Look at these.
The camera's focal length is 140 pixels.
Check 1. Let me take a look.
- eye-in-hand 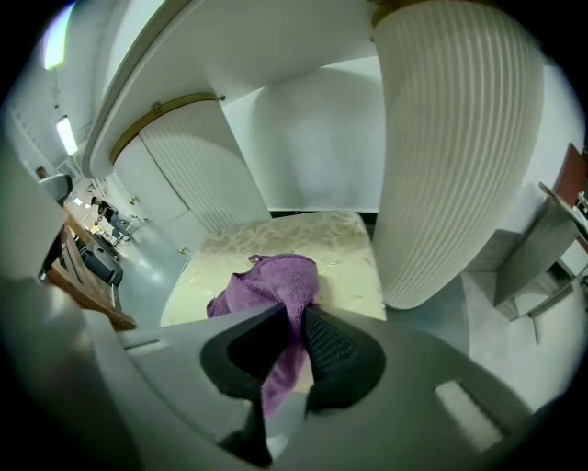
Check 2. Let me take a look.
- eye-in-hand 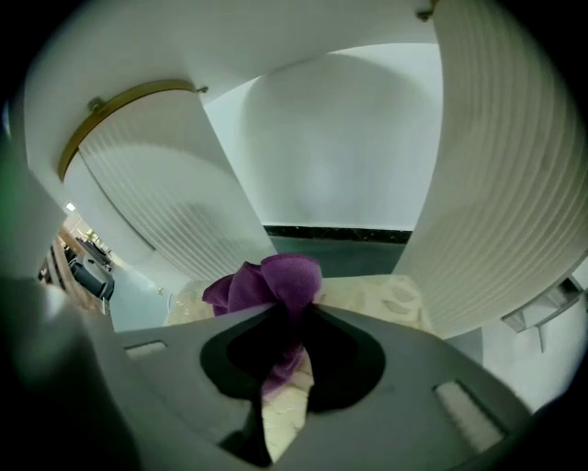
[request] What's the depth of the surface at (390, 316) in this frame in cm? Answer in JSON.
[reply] {"estimate_cm": 9.7}
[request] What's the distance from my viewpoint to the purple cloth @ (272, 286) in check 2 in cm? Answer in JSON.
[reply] {"estimate_cm": 10.5}
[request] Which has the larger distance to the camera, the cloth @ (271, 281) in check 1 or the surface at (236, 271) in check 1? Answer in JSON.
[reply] {"estimate": "surface at (236, 271) in check 1"}
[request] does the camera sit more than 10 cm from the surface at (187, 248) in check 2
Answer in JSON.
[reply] {"estimate": true}
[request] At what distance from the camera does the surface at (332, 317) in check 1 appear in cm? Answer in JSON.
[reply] {"estimate_cm": 8.1}
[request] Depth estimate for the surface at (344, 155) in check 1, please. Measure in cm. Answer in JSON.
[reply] {"estimate_cm": 51.5}
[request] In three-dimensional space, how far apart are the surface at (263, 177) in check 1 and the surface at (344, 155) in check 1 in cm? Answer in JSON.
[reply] {"estimate_cm": 43.7}
